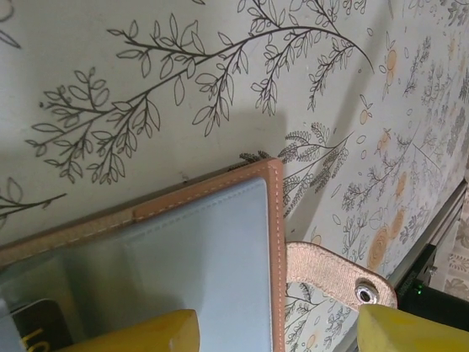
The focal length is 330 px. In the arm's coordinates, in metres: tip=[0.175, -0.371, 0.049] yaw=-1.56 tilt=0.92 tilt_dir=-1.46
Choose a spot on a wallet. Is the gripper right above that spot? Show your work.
Wallet: pixel (202, 244)
Where the gripper would land: (223, 294)
Offset right in the picture ~ -0.007 m
Offset up in the picture ~ 0.021 m
Picture right, in the arm's axes = (cos(yaw), sin(yaw)) = (cos(-1.56), sin(-1.56)) = (0.011, -1.000)
Picture up, in the arm's axes = (-sin(yaw), cos(yaw)) = (1.000, 0.011)
Move = offset right * picture right + offset up * picture up = -0.007 * (0.011, -1.000) + 0.021 * (1.000, 0.011) = (0.021, 0.007) m
Goal = tip + move = (0.175, -0.371) + (0.021, 0.007) = (0.196, -0.364) m
Length of the move = sqrt(0.021**2 + 0.007**2) = 0.022 m
Lined up (within 0.02 m)? 0.022 >= 0.02, so no
